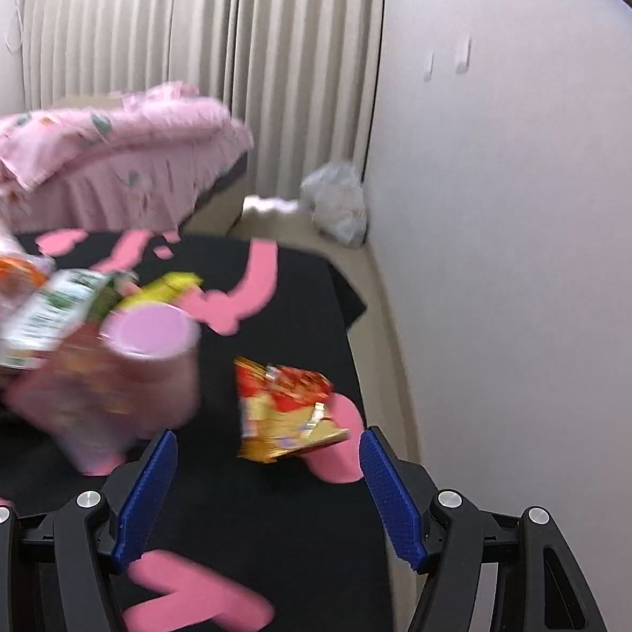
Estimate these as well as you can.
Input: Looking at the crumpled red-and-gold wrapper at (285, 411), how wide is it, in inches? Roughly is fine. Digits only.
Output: 2
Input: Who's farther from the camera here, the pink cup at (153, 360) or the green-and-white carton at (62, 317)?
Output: green-and-white carton
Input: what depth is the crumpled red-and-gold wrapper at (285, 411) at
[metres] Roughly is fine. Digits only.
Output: 0.20
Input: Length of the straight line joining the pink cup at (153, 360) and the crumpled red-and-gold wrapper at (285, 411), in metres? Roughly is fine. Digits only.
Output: 0.08
